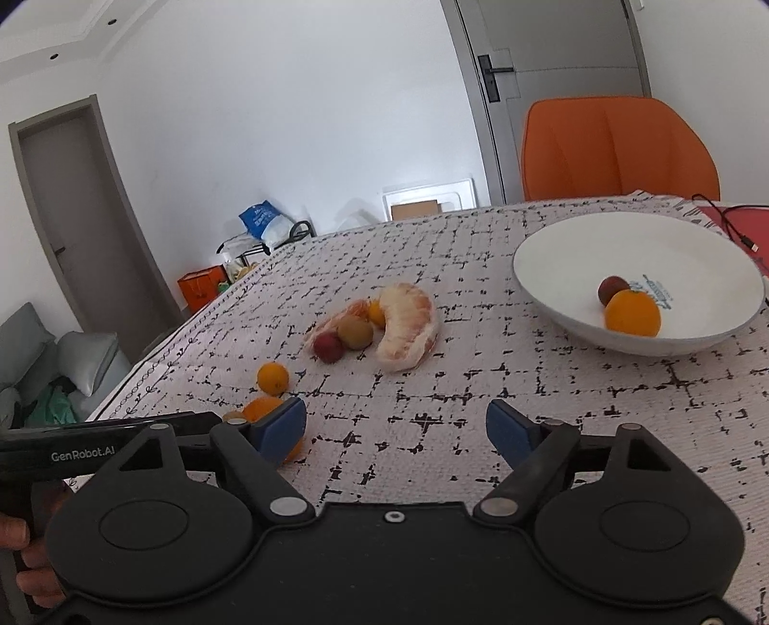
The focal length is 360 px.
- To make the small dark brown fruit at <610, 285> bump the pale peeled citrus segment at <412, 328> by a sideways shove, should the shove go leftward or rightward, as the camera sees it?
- Leftward.
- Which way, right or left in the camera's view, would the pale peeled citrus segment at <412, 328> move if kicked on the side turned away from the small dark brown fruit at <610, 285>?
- Right.
